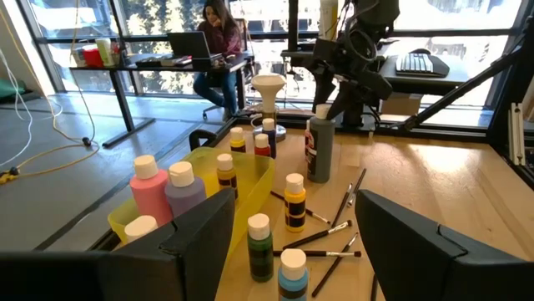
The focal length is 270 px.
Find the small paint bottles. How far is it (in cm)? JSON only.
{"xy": [294, 201], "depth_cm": 42.4}
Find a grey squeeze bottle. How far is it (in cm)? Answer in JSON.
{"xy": [319, 150], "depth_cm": 54.1}
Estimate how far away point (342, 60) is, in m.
0.478
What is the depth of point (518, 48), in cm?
59.7
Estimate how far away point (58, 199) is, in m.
1.949
